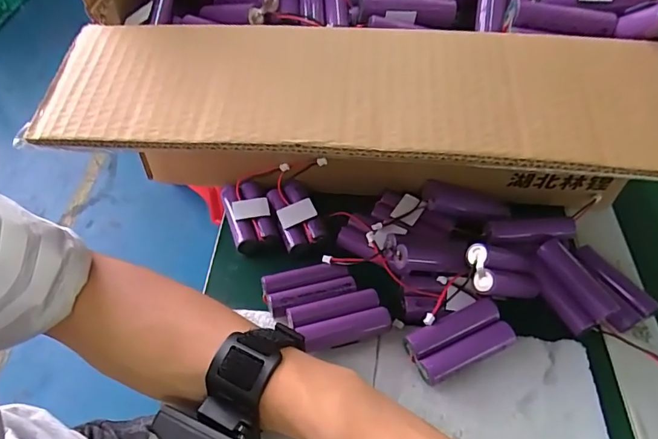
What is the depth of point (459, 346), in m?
0.309
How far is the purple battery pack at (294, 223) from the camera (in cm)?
39.5
